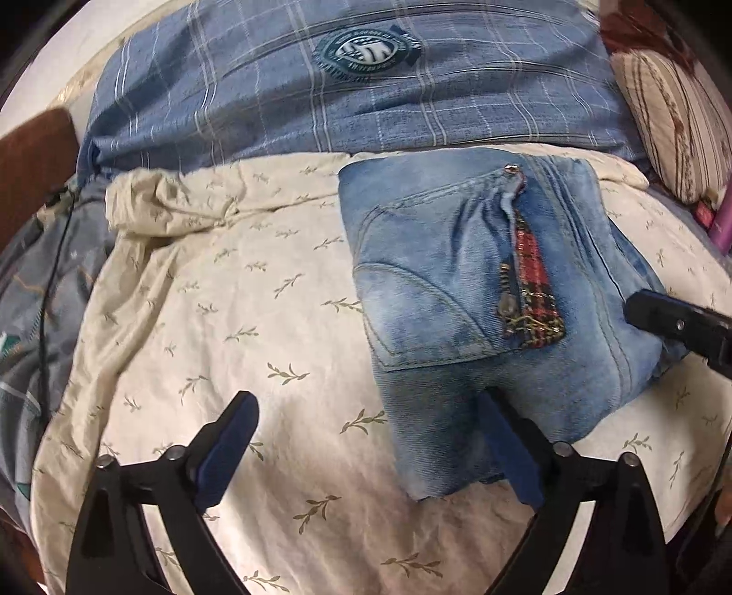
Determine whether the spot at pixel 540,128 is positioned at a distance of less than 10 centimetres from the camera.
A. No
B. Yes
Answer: A
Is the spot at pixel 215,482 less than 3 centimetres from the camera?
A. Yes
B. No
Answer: B
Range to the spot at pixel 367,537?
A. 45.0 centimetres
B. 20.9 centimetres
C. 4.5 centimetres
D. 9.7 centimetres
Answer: D
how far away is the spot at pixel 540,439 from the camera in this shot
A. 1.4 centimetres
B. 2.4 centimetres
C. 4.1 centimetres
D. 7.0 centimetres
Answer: D
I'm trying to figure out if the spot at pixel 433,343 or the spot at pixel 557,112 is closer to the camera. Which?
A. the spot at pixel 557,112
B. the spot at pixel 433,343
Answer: B
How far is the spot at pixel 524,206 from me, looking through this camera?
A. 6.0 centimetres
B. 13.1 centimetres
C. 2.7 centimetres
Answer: B
